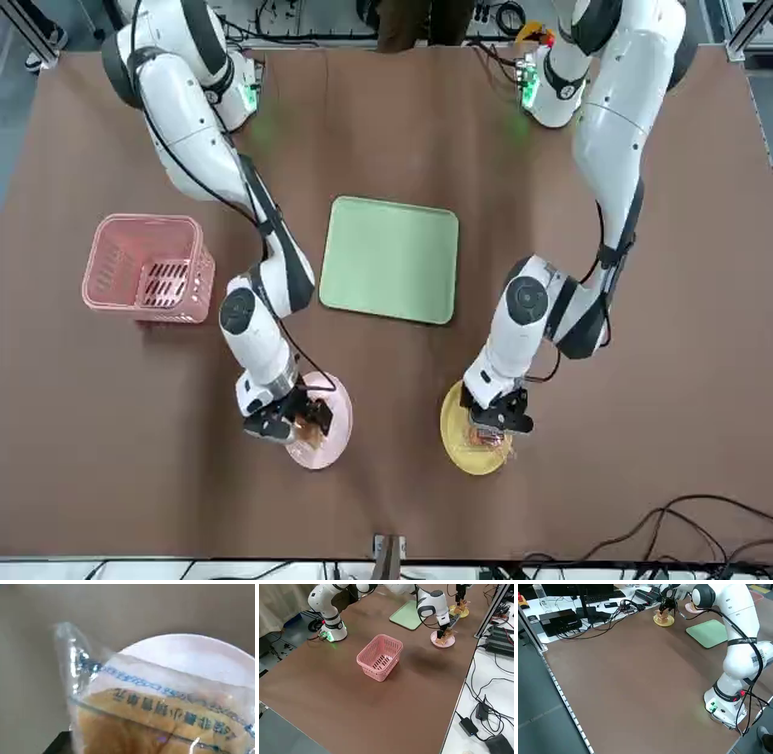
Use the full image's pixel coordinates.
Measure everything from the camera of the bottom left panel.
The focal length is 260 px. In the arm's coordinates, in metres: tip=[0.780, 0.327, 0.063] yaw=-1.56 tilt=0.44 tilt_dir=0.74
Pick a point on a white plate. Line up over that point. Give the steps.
White plate: at (220, 655)
Spot straight below the gripper: (152, 732)
Offset right in the image ~ 0.039 m
Offset up in the image ~ 0.051 m
Image right, in the arm's axes = (cos(yaw), sin(yaw)) = (cos(-1.56), sin(-1.56)) = (0.011, -1.000)
Image up, in the arm's axes = (-sin(yaw), cos(yaw)) = (1.000, 0.011)
Move = offset right * image right + offset up * image up = 0.039 * (0.011, -1.000) + 0.051 * (1.000, 0.011) = (0.051, -0.038) m
Target = tip + move = (0.780, 0.327) + (0.051, -0.038) = (0.831, 0.289) m
Distance to move = sqrt(0.051**2 + (-0.038)**2) = 0.064 m
Lined up before moving (within 0.02 m)? 0.064 >= 0.02, so no
